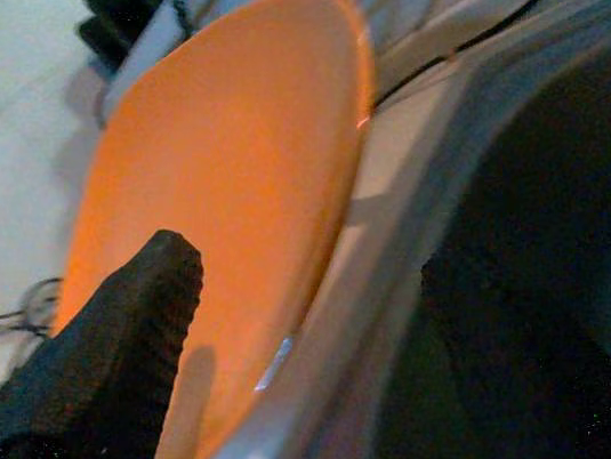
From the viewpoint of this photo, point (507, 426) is 6.8cm away.
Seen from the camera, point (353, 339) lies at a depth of 21.5cm.
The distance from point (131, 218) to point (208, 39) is 10.1cm.
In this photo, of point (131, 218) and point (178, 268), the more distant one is point (131, 218).
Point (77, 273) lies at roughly 24.3cm from the camera.
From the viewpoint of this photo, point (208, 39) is 22.1cm away.
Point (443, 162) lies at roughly 28.8cm from the camera.
